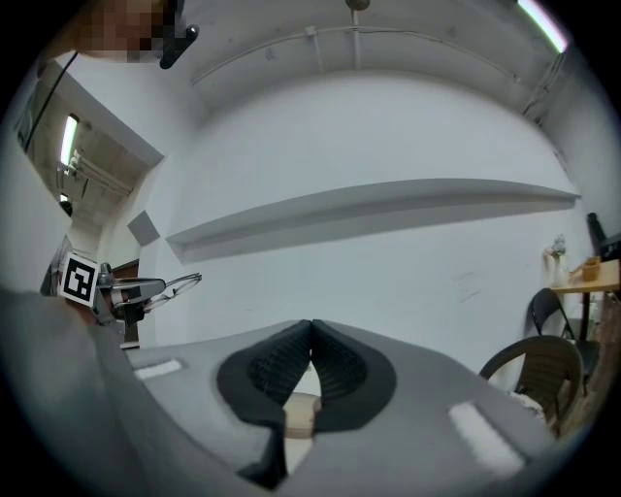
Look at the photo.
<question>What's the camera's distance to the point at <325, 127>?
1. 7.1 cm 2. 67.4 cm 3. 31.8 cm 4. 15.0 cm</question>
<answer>2</answer>
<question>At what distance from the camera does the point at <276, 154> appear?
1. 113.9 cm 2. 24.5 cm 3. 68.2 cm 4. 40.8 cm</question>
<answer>3</answer>
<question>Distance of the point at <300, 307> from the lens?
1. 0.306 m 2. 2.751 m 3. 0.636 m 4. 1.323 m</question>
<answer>3</answer>
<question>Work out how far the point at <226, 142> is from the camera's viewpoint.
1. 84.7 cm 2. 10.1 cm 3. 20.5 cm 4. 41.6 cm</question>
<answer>1</answer>
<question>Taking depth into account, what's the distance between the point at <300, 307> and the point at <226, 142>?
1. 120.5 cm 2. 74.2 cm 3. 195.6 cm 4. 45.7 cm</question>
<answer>1</answer>
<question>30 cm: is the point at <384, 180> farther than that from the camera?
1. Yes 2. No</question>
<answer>1</answer>
